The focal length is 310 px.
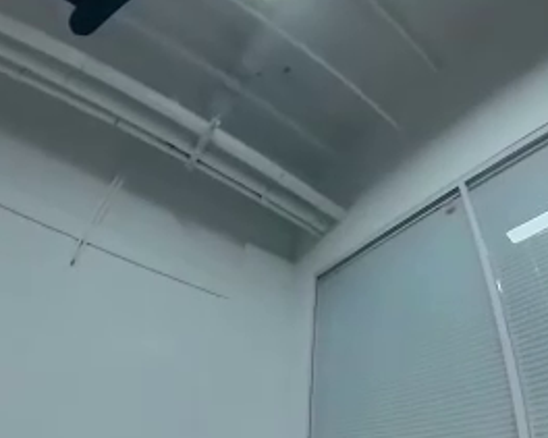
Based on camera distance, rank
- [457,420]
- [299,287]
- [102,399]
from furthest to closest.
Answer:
1. [299,287]
2. [102,399]
3. [457,420]

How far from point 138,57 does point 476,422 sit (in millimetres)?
3061

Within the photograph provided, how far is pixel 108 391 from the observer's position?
1.268 meters

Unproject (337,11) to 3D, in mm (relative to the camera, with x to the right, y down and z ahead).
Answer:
(350, -1391, 1979)

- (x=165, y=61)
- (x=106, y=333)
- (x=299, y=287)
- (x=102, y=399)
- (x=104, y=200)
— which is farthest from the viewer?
(x=165, y=61)

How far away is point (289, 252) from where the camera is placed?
7.882 feet

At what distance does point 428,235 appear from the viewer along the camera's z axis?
1.353 meters

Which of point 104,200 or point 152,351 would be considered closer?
point 152,351

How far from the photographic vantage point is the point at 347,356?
1.416m

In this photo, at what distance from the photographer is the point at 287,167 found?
2.806 meters

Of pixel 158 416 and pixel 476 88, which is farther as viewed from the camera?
pixel 476 88

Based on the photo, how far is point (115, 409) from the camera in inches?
48.29

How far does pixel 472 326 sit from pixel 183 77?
2.561m

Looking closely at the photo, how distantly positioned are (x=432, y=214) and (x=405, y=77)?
49.51 inches

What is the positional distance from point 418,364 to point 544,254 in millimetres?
639

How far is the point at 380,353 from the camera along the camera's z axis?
123.8 centimetres

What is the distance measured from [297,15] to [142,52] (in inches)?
46.89

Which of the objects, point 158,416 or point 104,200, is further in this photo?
point 104,200

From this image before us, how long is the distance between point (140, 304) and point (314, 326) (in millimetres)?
986

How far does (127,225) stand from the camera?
1855mm

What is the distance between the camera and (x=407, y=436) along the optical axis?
0.904 meters

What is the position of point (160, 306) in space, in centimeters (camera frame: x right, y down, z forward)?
(-61.9, 44.2, 165.1)

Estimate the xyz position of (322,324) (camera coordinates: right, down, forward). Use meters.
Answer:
(0.270, 0.605, 1.722)
